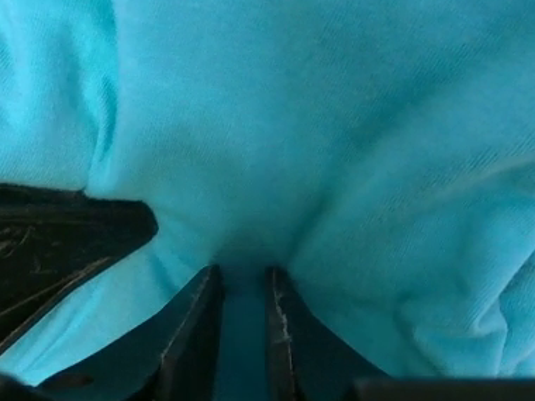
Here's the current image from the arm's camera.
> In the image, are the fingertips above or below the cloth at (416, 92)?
Below
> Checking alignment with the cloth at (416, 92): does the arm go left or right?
Right
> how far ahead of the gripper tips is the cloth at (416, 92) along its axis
Approximately 0.9 centimetres
